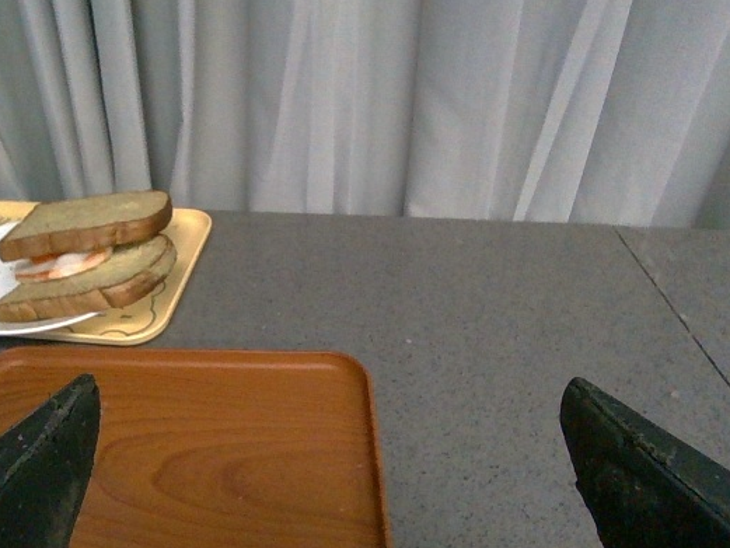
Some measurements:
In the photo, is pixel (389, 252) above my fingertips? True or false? true
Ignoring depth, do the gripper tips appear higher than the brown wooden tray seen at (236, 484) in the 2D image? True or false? true
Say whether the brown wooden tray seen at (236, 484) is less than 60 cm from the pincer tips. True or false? true
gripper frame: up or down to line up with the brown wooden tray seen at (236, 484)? down
